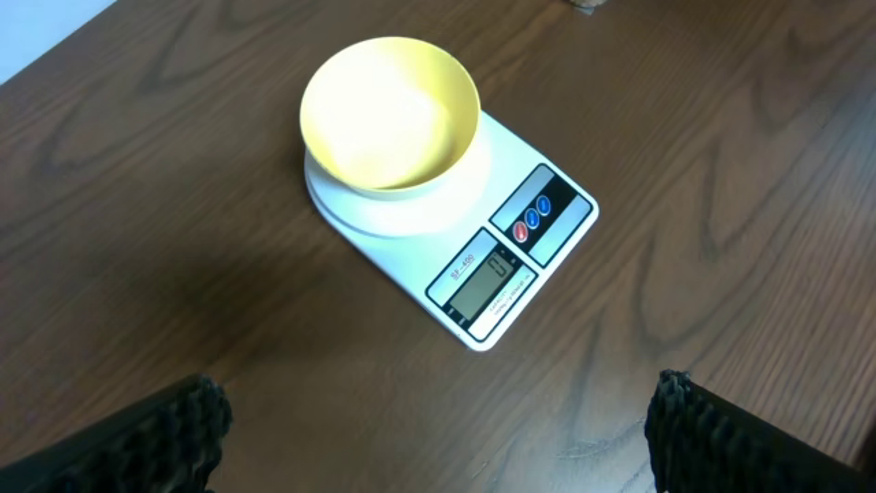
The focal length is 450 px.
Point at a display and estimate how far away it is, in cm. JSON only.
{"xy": [494, 271], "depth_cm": 32.5}
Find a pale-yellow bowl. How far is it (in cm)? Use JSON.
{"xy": [390, 103], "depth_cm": 33.5}
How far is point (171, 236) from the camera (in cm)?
34.9
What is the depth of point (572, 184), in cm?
34.9
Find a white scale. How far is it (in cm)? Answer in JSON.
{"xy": [470, 241], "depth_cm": 32.9}
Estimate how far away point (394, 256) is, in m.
0.323
